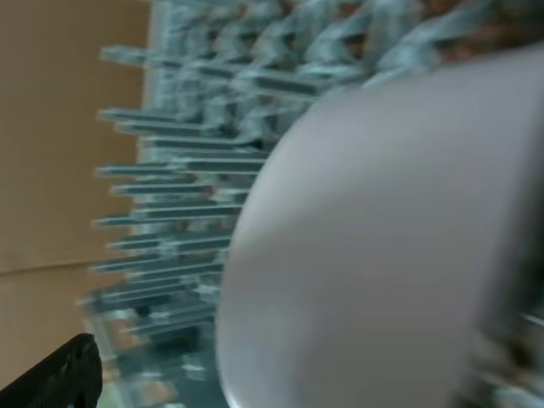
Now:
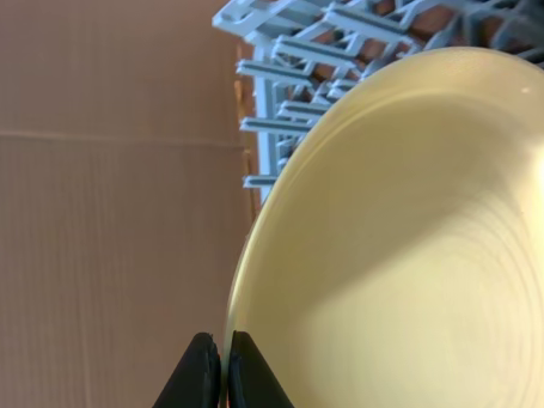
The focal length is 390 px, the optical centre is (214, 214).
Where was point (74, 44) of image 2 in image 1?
out of view
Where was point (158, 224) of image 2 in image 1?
[36, 21]
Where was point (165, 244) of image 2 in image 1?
[43, 47]
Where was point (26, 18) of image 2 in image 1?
out of view
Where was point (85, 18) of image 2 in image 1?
out of view
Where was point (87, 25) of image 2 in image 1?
out of view
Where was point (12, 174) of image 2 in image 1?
out of view
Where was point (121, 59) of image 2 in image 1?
out of view
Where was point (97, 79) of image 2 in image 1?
out of view
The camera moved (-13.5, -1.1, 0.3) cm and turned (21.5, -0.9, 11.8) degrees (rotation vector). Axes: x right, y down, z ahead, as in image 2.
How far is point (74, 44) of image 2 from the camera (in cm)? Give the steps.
Match in image 1: out of view, so can't triangulate
Depth by eye ≈ 41.6 cm
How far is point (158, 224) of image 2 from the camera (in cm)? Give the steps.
Match in image 1: (36, 21)
Lens distortion: small
Without the rotation = (36, 21) rotated by (-21.5, 0.9, -11.8) degrees = (40, 216)
Parallax in x = 40 - 158 = -118 px
Pixels from centre = 40 - 214 = -174 px
Depth = (focal length × move right - pixels from centre × move ahead) / parallax = (390 × (-13.5) - (-174) × 0.3) / (-118) = (-5265 - (-52.2)) / (-118) = -5212.8 / (-118) = 44.2 cm
